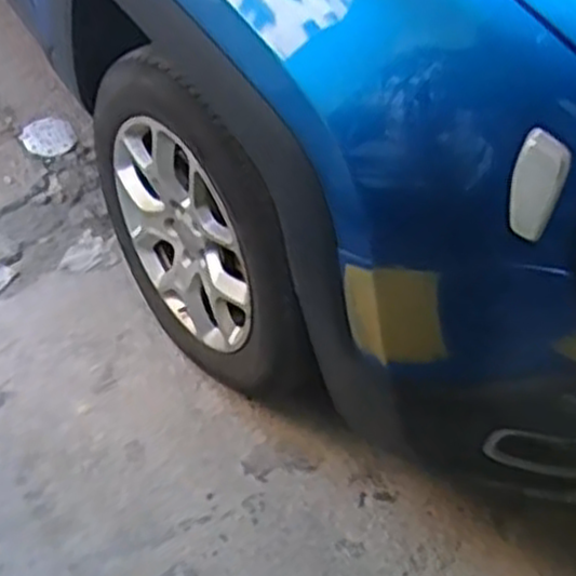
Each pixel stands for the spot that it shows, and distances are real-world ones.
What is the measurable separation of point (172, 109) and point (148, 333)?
1.733ft

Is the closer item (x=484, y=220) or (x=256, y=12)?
(x=484, y=220)

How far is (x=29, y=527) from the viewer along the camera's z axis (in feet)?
4.950

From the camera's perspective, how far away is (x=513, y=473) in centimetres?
134.5

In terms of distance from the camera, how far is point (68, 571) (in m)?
1.459

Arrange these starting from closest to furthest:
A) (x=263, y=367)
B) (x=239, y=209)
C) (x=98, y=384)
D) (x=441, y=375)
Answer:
(x=441, y=375) → (x=239, y=209) → (x=263, y=367) → (x=98, y=384)

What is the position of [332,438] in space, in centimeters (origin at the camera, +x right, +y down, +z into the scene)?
(8.7, 30.0, 166.7)

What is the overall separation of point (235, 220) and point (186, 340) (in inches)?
16.12

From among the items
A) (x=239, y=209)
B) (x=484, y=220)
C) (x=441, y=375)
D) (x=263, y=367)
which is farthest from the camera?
(x=263, y=367)

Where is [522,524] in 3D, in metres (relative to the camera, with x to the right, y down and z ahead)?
(0.428, 0.435, 1.544)

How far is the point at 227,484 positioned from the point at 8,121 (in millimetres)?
1221

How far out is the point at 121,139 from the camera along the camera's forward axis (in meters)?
1.595

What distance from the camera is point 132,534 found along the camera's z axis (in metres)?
1.503

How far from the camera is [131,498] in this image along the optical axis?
5.087ft

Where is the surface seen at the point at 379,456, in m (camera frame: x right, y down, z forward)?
(0.181, 0.336, 1.666)

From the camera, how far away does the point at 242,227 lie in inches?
55.02

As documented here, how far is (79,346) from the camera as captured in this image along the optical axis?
1.766 meters

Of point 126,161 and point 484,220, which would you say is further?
point 126,161

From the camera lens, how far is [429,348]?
117.9 cm

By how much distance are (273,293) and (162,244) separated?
15.03 inches

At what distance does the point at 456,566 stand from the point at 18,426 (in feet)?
2.920

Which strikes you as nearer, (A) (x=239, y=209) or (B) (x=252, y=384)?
(A) (x=239, y=209)

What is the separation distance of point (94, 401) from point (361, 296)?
2.461ft
